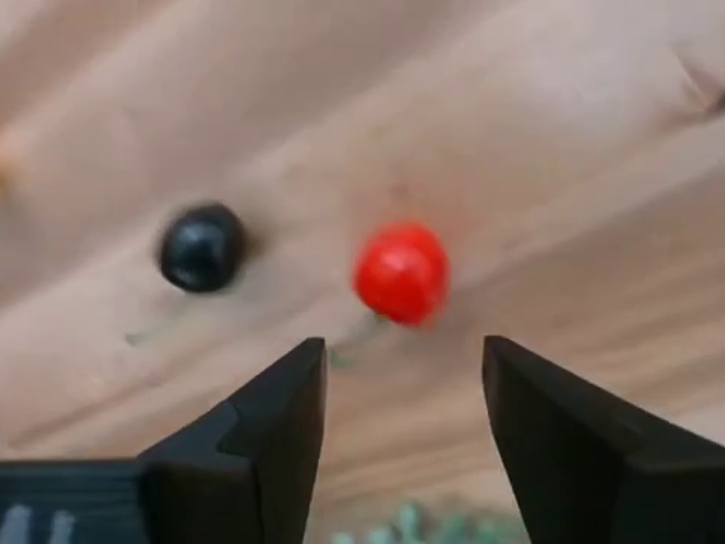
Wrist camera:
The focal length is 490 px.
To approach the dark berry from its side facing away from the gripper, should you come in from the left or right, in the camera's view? left
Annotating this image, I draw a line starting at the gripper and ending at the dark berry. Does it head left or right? left
